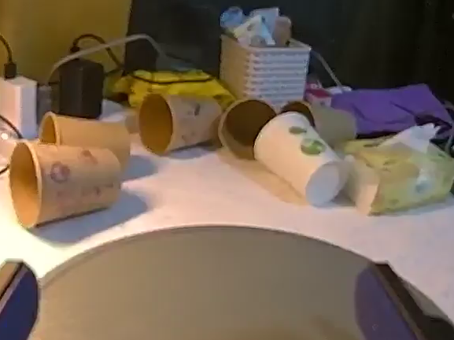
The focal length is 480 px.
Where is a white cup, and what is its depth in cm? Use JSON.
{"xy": [300, 148], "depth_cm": 47.0}
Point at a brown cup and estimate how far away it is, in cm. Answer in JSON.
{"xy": [65, 182], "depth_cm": 37.6}
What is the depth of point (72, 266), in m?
0.345
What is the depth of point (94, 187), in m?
0.396
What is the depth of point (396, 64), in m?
1.197
